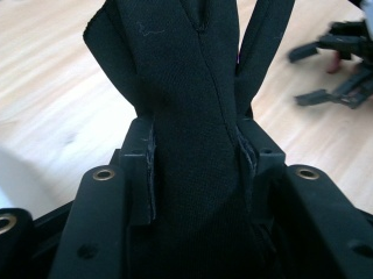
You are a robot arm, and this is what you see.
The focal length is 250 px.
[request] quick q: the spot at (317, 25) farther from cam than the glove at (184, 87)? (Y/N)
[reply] Y.
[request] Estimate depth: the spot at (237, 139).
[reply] 9.5cm.
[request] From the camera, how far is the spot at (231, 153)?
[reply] 9.3cm.
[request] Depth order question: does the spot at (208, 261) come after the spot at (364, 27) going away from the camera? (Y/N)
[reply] N.
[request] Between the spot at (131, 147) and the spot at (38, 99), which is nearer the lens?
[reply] The spot at (131, 147).
